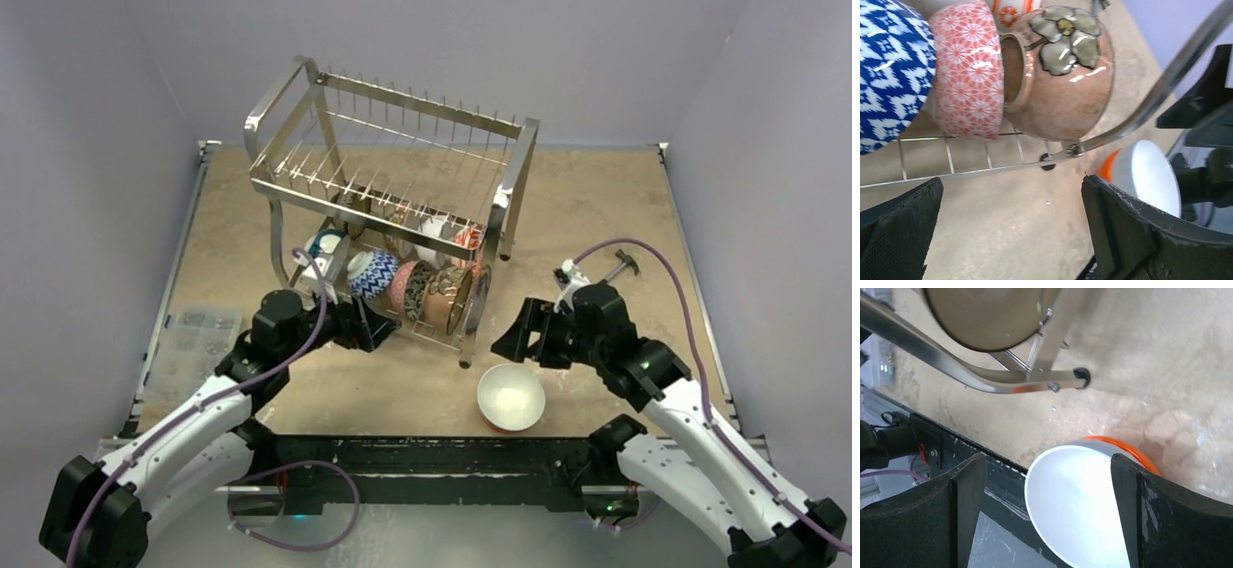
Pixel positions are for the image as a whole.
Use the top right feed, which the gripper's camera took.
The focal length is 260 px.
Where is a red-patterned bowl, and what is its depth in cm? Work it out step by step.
Pixel: (966, 68)
Opposite edges: (937, 68), (1003, 69)
Size in the image = sqrt((1003 - 937)^2 + (69 - 68)^2) = 66 px
True size ≈ 4.2 cm
Distance = focal length * true size / size in the image = 260 * 4.2 / 66 = 16.5 cm
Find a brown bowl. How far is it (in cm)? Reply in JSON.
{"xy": [1060, 92], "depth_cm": 19.9}
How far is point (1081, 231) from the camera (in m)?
0.35
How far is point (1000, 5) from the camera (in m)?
0.26
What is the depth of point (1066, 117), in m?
0.21
